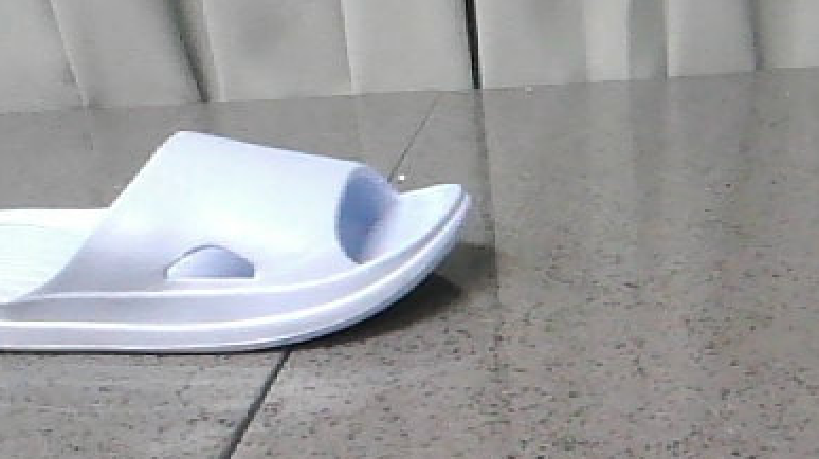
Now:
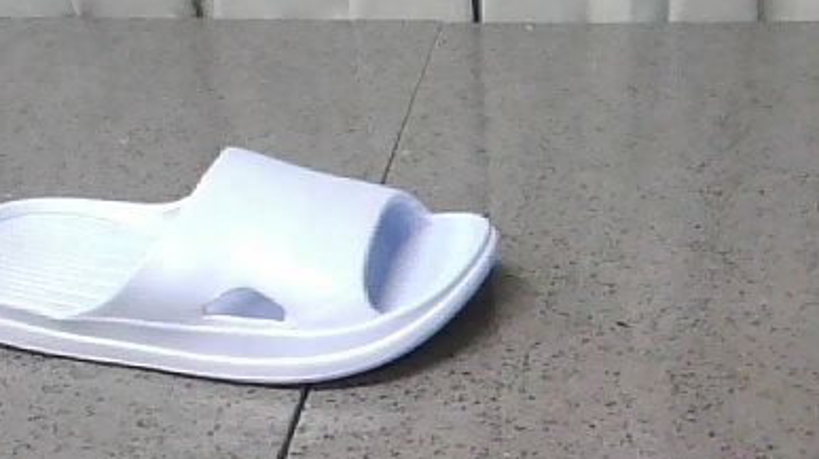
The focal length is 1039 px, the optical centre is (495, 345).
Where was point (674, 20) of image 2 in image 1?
[673, 75]
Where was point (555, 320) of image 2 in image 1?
[558, 286]
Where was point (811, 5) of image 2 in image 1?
[809, 55]
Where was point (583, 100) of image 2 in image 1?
[583, 132]
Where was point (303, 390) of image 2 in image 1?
[283, 352]
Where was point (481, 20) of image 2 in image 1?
[481, 87]
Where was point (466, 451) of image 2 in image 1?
[460, 391]
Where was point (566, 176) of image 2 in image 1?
[567, 184]
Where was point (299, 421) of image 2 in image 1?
[277, 378]
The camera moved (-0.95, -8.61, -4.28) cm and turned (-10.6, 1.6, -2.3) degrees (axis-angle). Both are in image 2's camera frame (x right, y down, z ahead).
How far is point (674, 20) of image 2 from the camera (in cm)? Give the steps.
Match in image 1: (673, 75)
Lens distortion: small
Corrected for the turn = (673, 75) rotated by (10.6, -1.6, 2.3) degrees = (670, -134)
Disparity in y = -134 - 20 = -154 px
Pixels from centre = -134 - 345 = -479 px
Depth = (focal length × move down - pixels from centre × move ahead) / disparity = (1039 × (-8.61) - (-479) × (-4.28)) / (-154) = (-8945.79 - 2050.12) / (-154) = -10995.91 / (-154) = 71.4 cm
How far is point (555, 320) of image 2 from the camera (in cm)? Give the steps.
Match in image 1: (558, 286)
Lens distortion: small
Corrected for the turn = (558, 286) rotated by (10.6, -1.6, 2.3) degrees = (537, 91)
Disparity in y = 91 - 320 = -229 px
Pixels from centre = 91 - 345 = -254 px
Depth = (focal length × move down - pixels from centre × move ahead) / disparity = (1039 × (-8.61) - (-254) × (-4.28)) / (-229) = (-8945.79 - 1087.12) / (-229) = -10032.91 / (-229) = 43.8 cm
